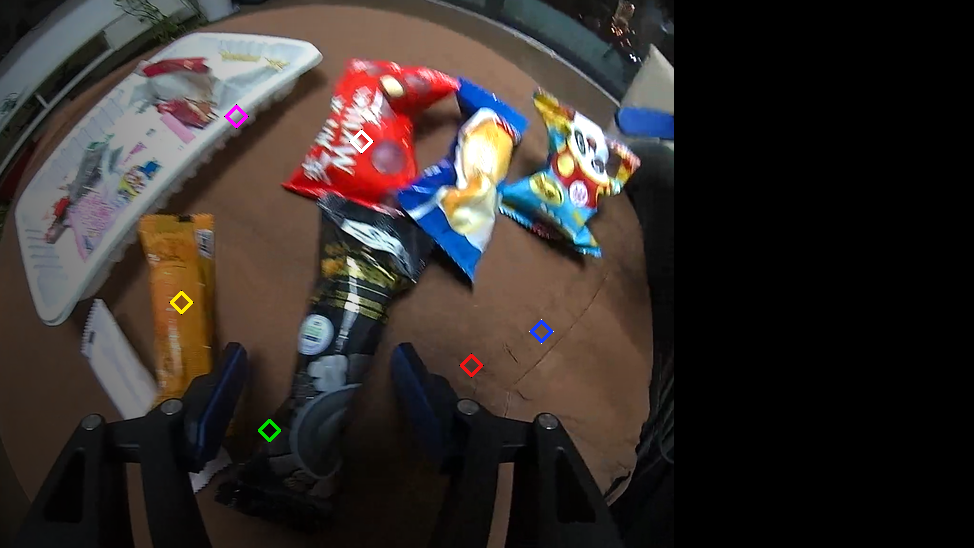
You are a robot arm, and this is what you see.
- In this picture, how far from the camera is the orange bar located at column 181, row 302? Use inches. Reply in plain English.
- The orange bar located at column 181, row 302 is at a depth of 4.7in.
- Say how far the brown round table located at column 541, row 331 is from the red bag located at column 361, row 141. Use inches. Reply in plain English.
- Straight-line distance, the brown round table located at column 541, row 331 to the red bag located at column 361, row 141: 5.8in.
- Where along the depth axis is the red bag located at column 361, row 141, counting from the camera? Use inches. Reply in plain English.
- The red bag located at column 361, row 141 sits 5.6in from the camera.
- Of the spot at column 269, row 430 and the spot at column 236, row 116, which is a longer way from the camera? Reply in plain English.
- Between the spot at column 269, row 430 and the spot at column 236, row 116, the one lying at greater depth is the spot at column 236, row 116.
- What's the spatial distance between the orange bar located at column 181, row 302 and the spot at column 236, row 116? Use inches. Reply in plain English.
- The direct distance between the orange bar located at column 181, row 302 and the spot at column 236, row 116 works out to 4.8in.
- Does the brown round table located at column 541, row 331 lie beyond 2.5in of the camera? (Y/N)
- Y
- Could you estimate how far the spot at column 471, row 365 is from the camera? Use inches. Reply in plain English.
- The camera is separated from the spot at column 471, row 365 by 5.4in.
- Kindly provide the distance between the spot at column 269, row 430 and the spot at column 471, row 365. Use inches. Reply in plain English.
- The 3D distance between the spot at column 269, row 430 and the spot at column 471, row 365 comes to 4.3in.
